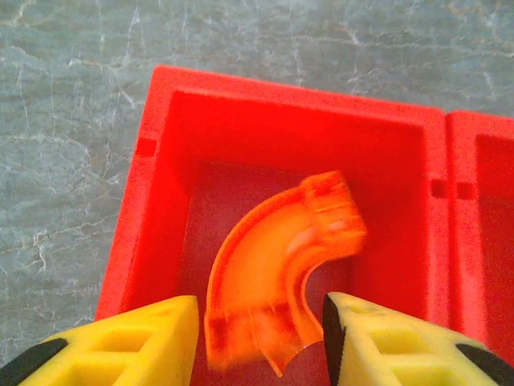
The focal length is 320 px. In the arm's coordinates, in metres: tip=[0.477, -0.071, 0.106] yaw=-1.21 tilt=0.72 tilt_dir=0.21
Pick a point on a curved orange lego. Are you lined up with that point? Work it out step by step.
Curved orange lego: at (277, 265)
Where the gripper would land if lowered straight down: (247, 301)
Error right in the picture: about 0.013 m
Error up in the picture: about 0.014 m
Picture right, in the arm's axes = (cos(yaw), sin(yaw)) = (cos(-1.21), sin(-1.21)) = (0.353, -0.936)
Picture up, in the arm's axes = (-sin(yaw), cos(yaw)) = (0.936, 0.353)
Move = error right * picture right + error up * picture up = 0.013 * (0.353, -0.936) + 0.014 * (0.936, 0.353) = (0.018, -0.007) m
New position = tip + move = (0.477, -0.071) + (0.018, -0.007) = (0.495, -0.078) m
Length of the move = sqrt(0.018^2 + (-0.007)^2) = 0.019 m
Lined up (within 0.02 m)? 0.019 < 0.02, so yes
